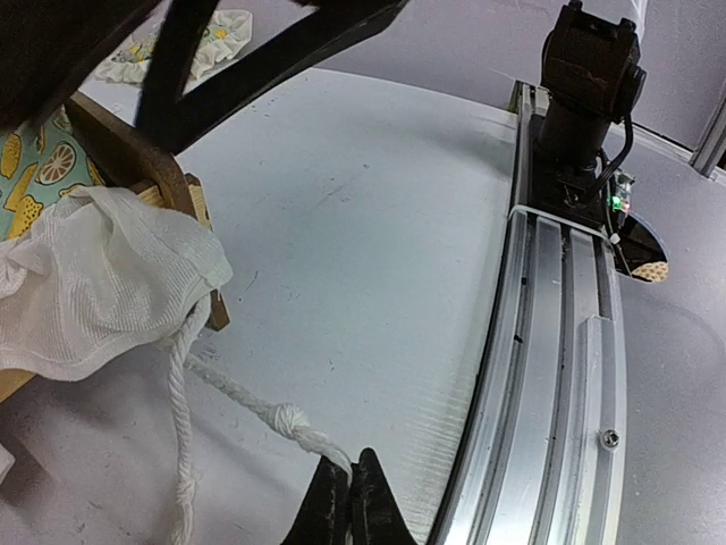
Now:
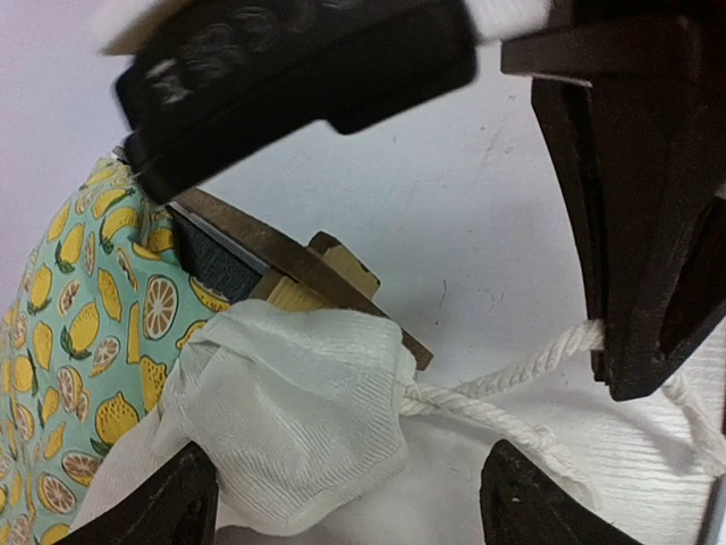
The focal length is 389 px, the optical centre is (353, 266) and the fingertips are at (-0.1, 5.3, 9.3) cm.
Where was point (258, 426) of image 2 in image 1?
[94, 264]
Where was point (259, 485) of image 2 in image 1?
[73, 313]
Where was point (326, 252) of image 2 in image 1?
[189, 185]
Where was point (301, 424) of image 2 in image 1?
[120, 278]
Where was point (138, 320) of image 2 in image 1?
[32, 176]
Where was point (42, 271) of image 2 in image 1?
out of view
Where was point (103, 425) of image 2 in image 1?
out of view
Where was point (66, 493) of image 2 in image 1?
out of view
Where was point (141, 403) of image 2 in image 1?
[2, 236]
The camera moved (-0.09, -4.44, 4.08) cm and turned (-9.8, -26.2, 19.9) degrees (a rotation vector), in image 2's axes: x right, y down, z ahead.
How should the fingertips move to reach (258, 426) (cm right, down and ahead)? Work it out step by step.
In image 1: (94, 264)
Lens distortion: significant, but it mostly cancels in the depth
Without the rotation = (94, 264) rotated by (9.8, 26.2, -19.9) degrees = (301, 250)
Parallax in y = 250 − 426 = -176 px
Pixels from centre = 250 − 266 = -16 px
Depth = (focal length × move down − pixels from centre × move ahead) ÷ parallax = (389 × (-4.44) − (-16) × 4.08) ÷ (-176) = (-1727.16 − (-65.28)) ÷ (-176) = -1661.88 ÷ (-176) = 9.4 cm
Right of the camera ≈ -2.5 cm
Down from the camera ≈ 4.2 cm
Offset = (right, down, depth) − fingertips = (-2.5, 4.2, 9.4) − (-0.1, 5.3, 9.3) = (-2.4, -1.1, 0.1) cm
Between the fingers? maybe
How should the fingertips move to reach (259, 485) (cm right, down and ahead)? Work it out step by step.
In image 1: (73, 313)
Lens distortion: significant, but it mostly cancels in the depth
Without the rotation = (73, 313) rotated by (9.8, 26.2, -19.9) degrees = (303, 292)
Parallax in y = 292 − 485 = -193 px
Pixels from centre = 292 − 266 = 26 px
Depth = (focal length × move down − pixels from centre × move ahead) ÷ parallax = (389 × (-4.44) − 26 × 4.08) ÷ (-193) = (-1727.16 − 106.08) ÷ (-193) = -1833.24 ÷ (-193) = 9.5 cm
Right of the camera ≈ -2.7 cm
Down from the camera ≈ 6.2 cm
Offset = (right, down, depth) − fingertips = (-2.7, 6.2, 9.5) − (-0.1, 5.3, 9.3) = (-2.6, 0.9, 0.2) cm
Between the fingers? maybe
